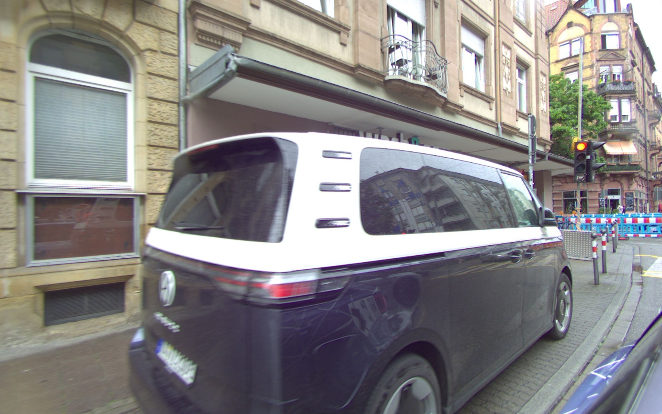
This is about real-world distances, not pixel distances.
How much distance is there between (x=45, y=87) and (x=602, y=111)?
1341 inches

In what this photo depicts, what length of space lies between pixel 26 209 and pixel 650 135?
52440 millimetres

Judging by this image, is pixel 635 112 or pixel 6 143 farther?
pixel 635 112

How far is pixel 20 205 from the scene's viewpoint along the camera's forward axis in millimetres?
3810

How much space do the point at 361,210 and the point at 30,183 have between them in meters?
4.16

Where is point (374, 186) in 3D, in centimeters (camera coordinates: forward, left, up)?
(180, -25, 9)

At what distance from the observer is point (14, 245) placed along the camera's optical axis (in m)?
3.71

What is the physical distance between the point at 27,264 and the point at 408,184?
166 inches

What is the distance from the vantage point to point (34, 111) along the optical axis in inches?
161

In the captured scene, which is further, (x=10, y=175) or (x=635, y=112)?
(x=635, y=112)

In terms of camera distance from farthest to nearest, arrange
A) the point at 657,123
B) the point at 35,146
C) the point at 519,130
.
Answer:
1. the point at 657,123
2. the point at 519,130
3. the point at 35,146

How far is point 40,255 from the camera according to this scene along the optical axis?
12.8ft

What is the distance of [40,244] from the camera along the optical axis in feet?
12.7

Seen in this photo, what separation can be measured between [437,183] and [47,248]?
4.33 meters

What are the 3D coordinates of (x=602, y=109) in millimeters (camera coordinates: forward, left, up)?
(27355, -22023, 7151)

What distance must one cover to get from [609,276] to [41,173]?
32.4 feet

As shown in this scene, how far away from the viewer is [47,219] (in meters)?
3.95

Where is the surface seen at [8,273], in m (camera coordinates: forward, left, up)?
(3.61, 3.35, -0.71)

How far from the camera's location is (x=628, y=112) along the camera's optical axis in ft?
99.8

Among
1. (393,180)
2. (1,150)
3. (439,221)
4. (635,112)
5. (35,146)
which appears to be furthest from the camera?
(635,112)

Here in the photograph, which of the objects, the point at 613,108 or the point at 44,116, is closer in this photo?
the point at 44,116

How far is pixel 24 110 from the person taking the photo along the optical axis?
12.7 ft

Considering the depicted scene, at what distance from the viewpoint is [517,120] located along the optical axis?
513 inches
